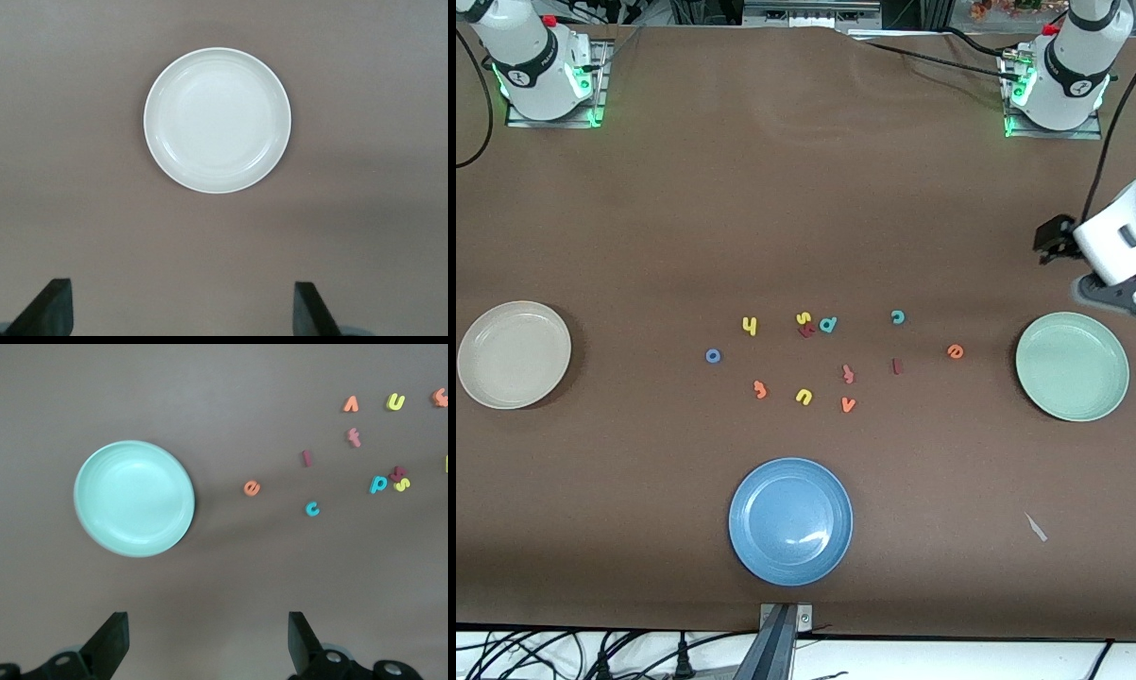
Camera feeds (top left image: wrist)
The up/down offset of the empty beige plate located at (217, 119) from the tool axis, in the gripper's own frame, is 6.2 cm up.
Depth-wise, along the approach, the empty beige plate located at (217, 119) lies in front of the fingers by 37.4 cm.
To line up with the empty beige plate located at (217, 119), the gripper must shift right.
